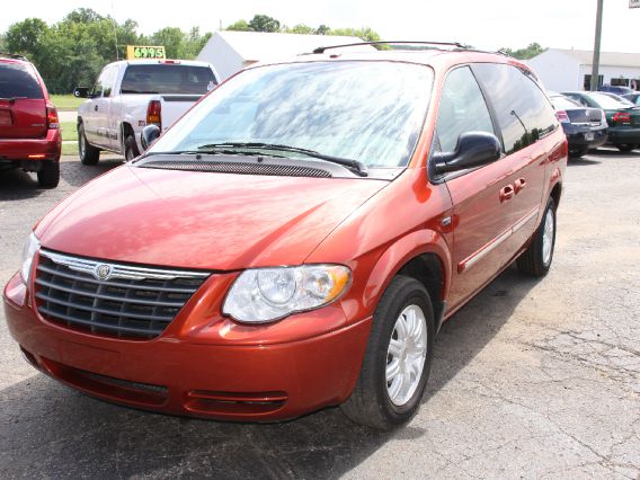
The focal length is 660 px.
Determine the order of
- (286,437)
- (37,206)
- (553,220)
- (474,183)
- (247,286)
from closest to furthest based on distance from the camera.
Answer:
1. (247,286)
2. (286,437)
3. (474,183)
4. (553,220)
5. (37,206)

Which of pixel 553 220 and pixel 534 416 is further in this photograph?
pixel 553 220

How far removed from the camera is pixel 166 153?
3882 mm

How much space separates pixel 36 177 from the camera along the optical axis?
11.2 meters

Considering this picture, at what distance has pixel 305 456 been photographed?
2955 millimetres

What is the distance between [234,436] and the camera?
10.4 ft

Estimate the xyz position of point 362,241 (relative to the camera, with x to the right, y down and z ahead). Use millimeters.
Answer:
(177, 7, 2768)

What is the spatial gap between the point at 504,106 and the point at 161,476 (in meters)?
3.26

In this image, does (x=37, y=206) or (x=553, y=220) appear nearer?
(x=553, y=220)

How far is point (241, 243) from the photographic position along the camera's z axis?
2.67m

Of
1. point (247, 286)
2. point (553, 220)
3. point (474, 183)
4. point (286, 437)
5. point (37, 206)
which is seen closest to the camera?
point (247, 286)

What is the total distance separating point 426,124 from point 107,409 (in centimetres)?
221

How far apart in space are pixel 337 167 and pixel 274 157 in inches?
15.9

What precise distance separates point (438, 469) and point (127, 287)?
1.53 meters

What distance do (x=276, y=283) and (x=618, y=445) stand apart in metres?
1.81

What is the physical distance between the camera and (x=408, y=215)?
3.07 meters

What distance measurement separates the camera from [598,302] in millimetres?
5152

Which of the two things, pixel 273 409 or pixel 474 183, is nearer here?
pixel 273 409

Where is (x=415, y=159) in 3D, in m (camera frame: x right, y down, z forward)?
(0.48, -0.41, 3.33)

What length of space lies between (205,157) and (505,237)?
204cm

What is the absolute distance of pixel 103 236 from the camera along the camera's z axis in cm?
283

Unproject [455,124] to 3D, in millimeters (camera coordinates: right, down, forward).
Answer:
(797, -678, 3871)

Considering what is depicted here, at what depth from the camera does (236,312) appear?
99.6 inches
